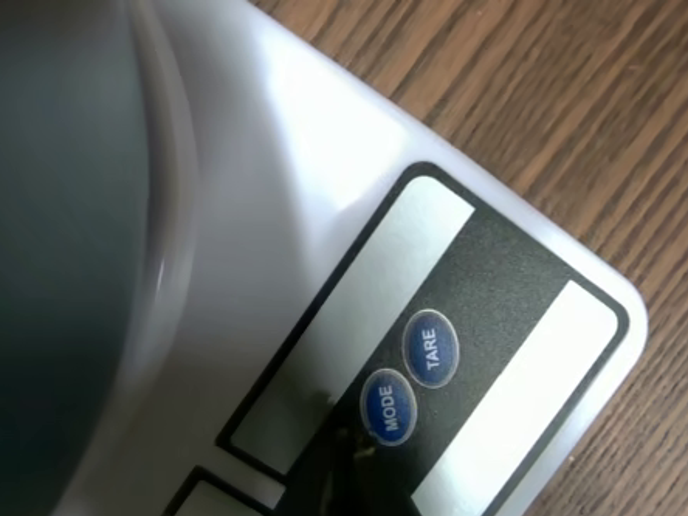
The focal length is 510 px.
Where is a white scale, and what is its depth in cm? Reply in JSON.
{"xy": [326, 200], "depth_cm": 9.6}
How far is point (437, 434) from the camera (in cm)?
10.1
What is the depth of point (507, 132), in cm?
11.5
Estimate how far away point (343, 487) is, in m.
0.086
